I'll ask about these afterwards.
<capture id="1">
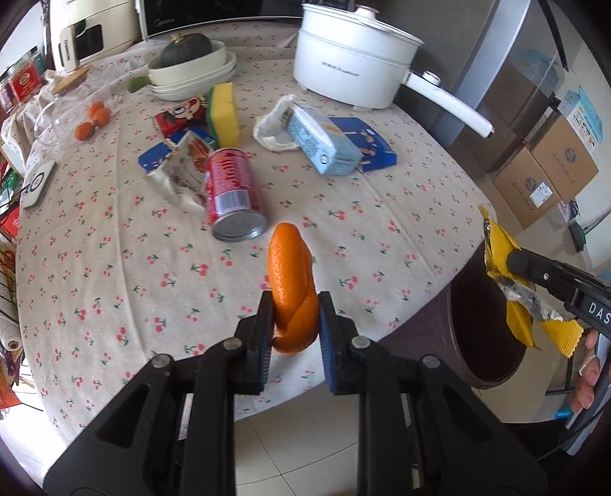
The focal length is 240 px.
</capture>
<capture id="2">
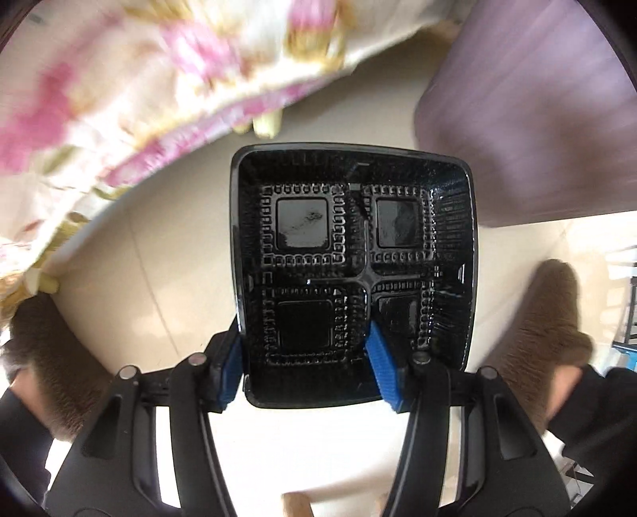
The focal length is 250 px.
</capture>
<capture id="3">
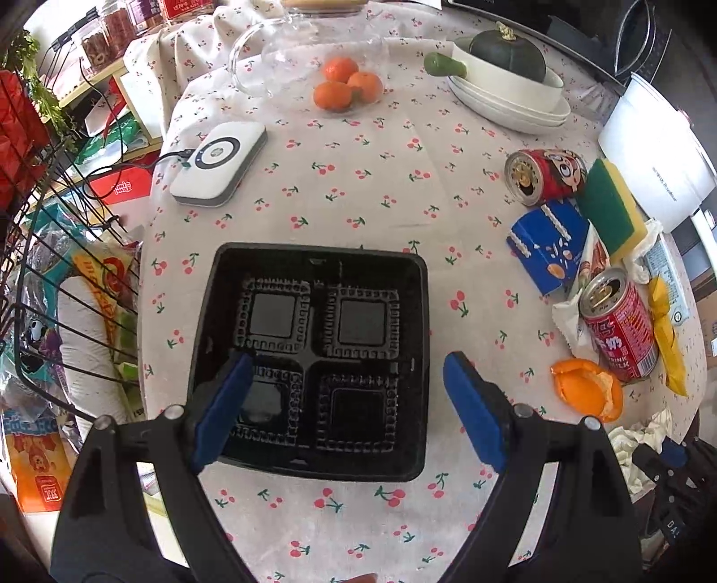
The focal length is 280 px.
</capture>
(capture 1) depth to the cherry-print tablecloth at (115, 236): 206mm
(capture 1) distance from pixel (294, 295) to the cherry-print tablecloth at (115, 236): 227mm
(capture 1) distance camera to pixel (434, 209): 277mm
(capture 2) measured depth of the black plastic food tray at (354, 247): 109mm
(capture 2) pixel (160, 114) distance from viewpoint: 70mm
